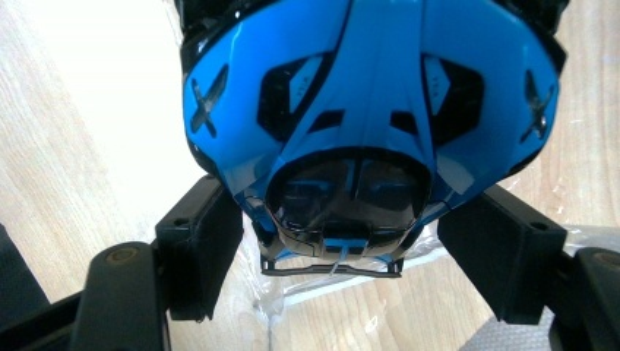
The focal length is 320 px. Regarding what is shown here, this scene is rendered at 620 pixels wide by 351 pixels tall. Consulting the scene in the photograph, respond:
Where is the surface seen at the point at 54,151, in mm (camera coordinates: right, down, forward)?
(-169, -16, 210)

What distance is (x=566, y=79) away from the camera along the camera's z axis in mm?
255

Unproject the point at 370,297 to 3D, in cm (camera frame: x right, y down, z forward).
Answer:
(5.3, 10.6, 27.4)

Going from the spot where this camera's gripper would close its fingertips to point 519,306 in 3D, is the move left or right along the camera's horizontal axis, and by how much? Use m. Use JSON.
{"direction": "right", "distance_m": 0.039}

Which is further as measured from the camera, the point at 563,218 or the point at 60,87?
the point at 563,218

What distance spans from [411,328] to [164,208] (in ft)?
0.78

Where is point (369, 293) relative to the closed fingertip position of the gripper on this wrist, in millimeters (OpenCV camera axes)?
(43, 95, 160)

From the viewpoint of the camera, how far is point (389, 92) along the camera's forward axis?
0.160 feet

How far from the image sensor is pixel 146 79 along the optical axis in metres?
0.21

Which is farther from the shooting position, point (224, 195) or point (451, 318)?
point (451, 318)

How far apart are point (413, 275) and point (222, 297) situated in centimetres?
16.1

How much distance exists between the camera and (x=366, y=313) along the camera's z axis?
277 millimetres

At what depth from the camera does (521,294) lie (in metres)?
0.07

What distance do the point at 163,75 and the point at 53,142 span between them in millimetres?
85

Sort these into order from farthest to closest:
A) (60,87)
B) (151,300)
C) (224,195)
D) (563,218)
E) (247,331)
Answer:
(563,218), (247,331), (60,87), (224,195), (151,300)

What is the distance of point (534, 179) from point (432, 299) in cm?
13.7

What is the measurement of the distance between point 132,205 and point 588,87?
14.54 inches

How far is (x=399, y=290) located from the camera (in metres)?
0.28

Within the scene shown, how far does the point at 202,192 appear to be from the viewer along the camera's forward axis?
0.273 feet

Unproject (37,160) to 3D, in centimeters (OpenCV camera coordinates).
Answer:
(-18.1, -1.0, 20.9)

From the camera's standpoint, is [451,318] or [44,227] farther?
[451,318]

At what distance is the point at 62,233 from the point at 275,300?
0.537 feet

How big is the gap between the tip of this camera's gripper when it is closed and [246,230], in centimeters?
14.6

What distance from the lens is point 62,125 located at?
0.678ft

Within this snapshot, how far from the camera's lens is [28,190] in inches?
8.38

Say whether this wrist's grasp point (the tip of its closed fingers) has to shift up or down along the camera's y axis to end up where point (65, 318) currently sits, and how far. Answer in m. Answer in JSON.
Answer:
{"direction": "down", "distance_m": 0.020}

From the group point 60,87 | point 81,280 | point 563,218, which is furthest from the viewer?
point 563,218
